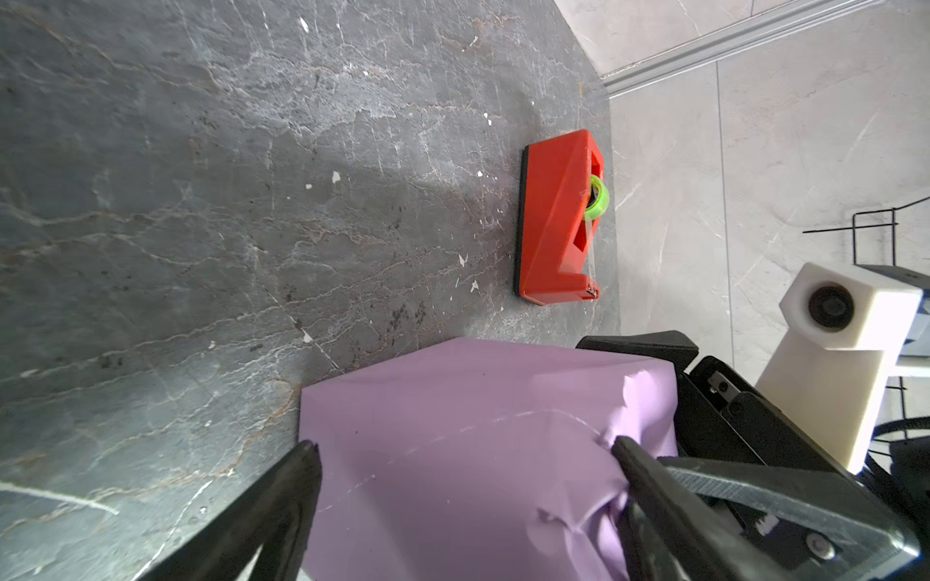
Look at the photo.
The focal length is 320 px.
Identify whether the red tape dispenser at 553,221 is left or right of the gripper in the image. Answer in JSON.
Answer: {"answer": "right"}
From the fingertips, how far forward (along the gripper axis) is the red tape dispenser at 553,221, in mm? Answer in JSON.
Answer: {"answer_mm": 229}
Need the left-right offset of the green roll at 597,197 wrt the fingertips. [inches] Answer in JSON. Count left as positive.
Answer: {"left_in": -5.1}
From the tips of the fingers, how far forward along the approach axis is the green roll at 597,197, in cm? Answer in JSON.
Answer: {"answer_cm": 23.8}
